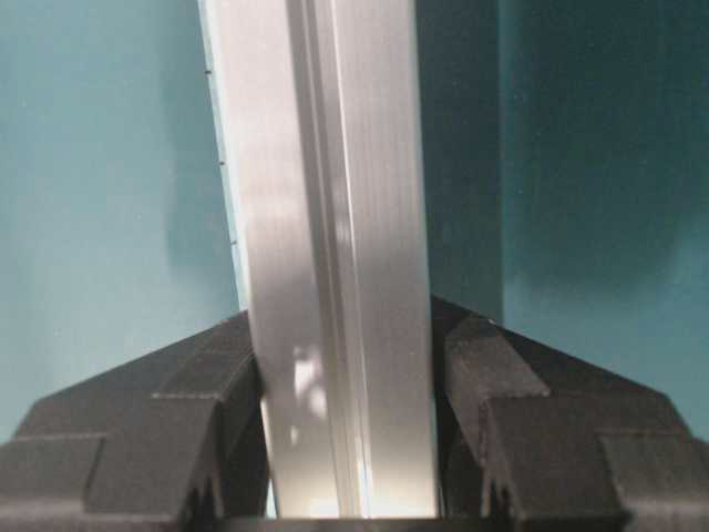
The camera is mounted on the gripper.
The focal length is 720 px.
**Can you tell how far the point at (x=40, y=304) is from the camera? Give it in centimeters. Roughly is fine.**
17

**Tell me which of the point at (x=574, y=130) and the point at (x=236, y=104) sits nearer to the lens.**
point at (x=236, y=104)

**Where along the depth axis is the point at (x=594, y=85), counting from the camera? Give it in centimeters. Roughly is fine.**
15

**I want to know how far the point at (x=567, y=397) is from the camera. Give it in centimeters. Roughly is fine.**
9

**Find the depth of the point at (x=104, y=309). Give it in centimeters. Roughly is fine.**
17

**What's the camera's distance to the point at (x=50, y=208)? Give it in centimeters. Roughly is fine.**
16

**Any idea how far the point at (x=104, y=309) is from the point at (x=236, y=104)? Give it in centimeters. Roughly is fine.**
8

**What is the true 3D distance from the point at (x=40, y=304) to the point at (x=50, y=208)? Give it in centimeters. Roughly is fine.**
2

